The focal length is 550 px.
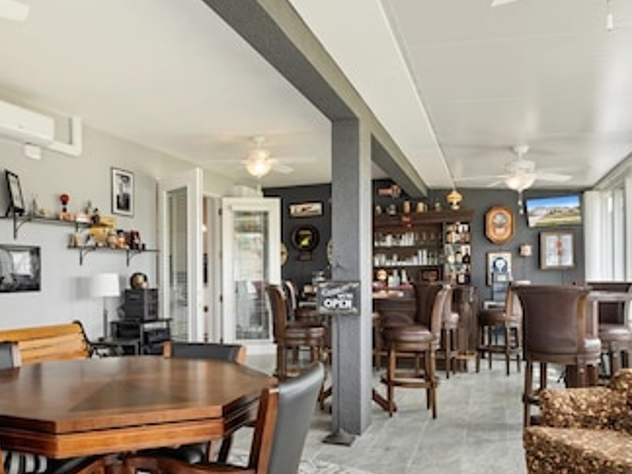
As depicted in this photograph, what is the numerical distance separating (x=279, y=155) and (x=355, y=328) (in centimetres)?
336

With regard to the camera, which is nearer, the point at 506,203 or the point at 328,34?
the point at 328,34

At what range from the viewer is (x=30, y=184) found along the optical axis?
4459mm

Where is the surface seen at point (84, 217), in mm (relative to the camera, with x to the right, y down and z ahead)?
(-2220, -186, 5003)

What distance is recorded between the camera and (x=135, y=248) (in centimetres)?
572

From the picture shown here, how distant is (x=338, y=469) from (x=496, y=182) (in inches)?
227

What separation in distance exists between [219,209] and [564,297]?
4.88m

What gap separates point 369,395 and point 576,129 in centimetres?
341

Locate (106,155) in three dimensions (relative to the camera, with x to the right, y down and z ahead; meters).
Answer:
(-2.19, -0.85, 5.48)

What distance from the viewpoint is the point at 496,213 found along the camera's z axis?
9.53 metres

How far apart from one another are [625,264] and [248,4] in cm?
736

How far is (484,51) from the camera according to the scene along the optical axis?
3724 millimetres

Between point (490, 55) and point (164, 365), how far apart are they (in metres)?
2.83

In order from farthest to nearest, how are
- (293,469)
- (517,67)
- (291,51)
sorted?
(517,67)
(291,51)
(293,469)

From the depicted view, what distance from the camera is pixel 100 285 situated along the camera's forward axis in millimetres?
4806

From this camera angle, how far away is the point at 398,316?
19.4 feet

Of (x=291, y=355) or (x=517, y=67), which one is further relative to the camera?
(x=291, y=355)

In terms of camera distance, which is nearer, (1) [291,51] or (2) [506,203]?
(1) [291,51]

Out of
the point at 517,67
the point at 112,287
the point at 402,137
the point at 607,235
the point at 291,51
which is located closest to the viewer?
the point at 291,51

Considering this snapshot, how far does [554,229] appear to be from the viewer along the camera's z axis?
374 inches

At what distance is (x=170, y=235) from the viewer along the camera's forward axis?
20.8 ft

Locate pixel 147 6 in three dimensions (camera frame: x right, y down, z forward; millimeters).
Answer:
(-930, -1248, 2951)

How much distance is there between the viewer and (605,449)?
8.68ft
